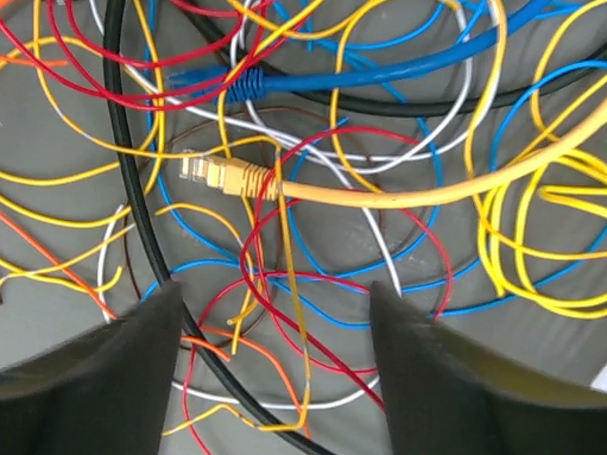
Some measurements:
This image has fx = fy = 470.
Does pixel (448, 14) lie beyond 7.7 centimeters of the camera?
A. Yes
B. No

A

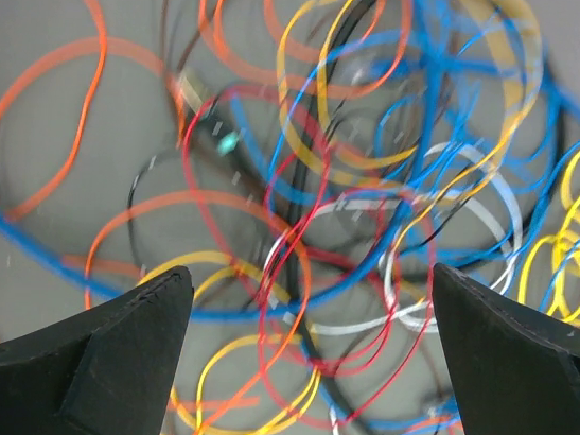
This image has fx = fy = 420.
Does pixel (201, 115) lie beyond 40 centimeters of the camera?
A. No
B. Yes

A

